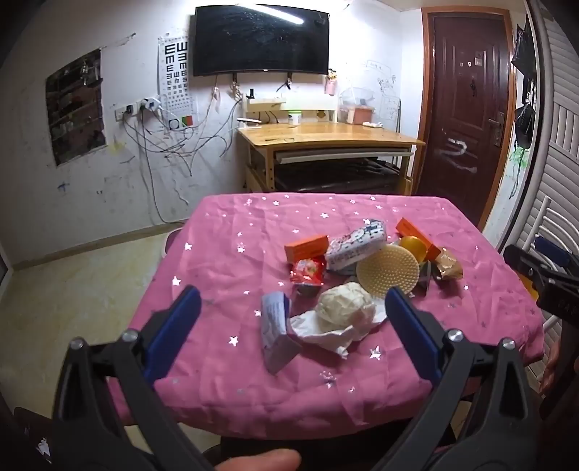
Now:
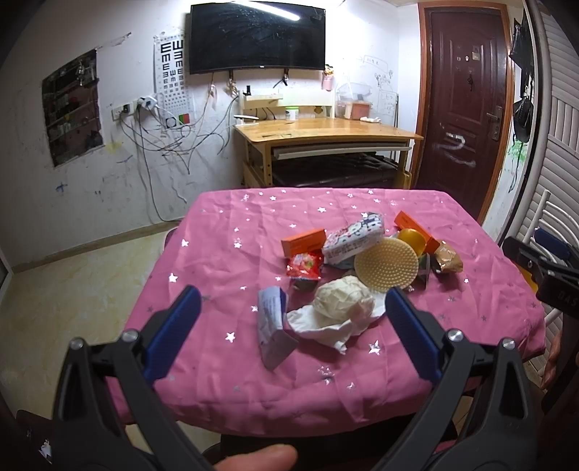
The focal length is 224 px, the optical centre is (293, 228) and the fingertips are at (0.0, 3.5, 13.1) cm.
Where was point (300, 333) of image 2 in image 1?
[303, 338]
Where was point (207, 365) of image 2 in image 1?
[211, 368]
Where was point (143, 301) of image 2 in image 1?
[146, 304]
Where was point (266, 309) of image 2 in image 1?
[270, 314]
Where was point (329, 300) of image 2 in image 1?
[332, 306]
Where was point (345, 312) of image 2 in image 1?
[347, 318]
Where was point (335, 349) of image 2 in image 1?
[337, 354]
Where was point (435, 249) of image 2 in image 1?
[435, 256]
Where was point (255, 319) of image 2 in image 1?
[258, 324]
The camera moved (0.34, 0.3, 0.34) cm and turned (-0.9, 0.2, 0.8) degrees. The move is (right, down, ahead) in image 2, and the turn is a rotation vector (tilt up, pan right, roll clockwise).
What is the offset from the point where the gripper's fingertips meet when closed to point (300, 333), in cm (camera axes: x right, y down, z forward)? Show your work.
In image 1: (303, 338)
Lens distortion: small
With the camera's turn undone = (303, 338) rotated by (0.9, -0.2, -0.8) degrees = (304, 334)
Disparity in x = 304 − 300 = 4 px, too small to triangulate
Estimated depth ≈ 17.7 cm
Right of the camera ≈ 0.6 cm
Down from the camera ≈ 9.0 cm
From the fingertips = (right, down, depth) − fingertips = (0.6, 9.0, 17.7) − (0.0, 3.5, 13.1) = (0.6, 5.5, 4.6) cm
Would the fingertips close on that exact spot? no
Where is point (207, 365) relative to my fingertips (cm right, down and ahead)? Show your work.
In image 1: (211, 368)
Lens distortion: too large to triangulate
Estimated depth ≈ 16.0 cm
Right of the camera ≈ -7.6 cm
Down from the camera ≈ 12.1 cm
From the fingertips = (right, down, depth) − fingertips = (-7.6, 12.1, 16.0) − (0.0, 3.5, 13.1) = (-7.6, 8.6, 2.9) cm
Would the fingertips close on that exact spot? no
